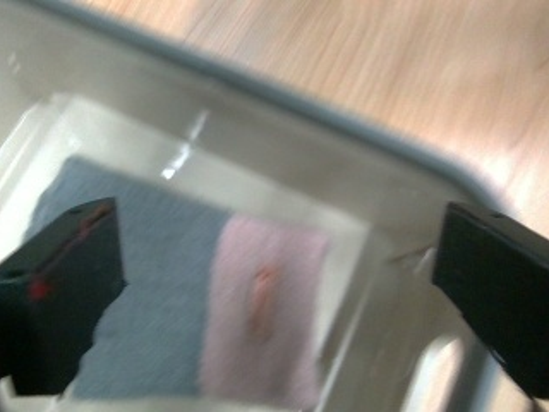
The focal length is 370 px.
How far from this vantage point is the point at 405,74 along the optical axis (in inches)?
9.50

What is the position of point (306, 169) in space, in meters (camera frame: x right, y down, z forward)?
(0.015, -0.018, 0.188)

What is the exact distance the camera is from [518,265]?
0.230ft

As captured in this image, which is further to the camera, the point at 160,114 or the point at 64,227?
the point at 160,114

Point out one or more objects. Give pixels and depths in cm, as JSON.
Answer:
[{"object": "glove", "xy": [163, 284], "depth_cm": 17.7}]

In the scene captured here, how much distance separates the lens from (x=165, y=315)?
0.173 m

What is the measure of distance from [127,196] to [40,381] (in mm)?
137

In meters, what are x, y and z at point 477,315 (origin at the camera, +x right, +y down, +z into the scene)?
(0.042, 0.023, 0.081)

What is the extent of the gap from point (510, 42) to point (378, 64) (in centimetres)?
8.6

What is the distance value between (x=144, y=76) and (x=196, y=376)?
0.459ft

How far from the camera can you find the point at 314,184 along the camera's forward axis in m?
0.200

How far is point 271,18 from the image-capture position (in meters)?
0.247

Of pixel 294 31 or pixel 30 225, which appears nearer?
pixel 30 225

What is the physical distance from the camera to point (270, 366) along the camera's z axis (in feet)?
0.542

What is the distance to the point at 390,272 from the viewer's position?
20.6cm

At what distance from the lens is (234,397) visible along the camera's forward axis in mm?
163

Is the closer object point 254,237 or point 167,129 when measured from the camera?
point 254,237
